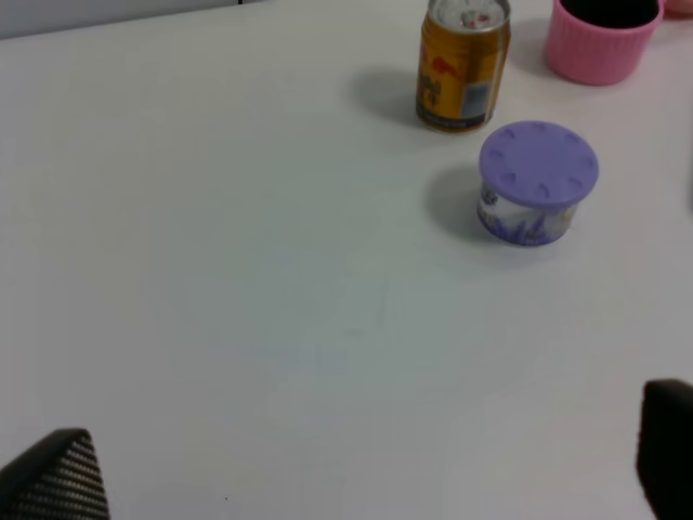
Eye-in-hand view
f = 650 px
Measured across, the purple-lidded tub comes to 73 mm.
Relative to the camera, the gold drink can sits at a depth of 478 mm.
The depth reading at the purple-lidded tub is 434 mm.
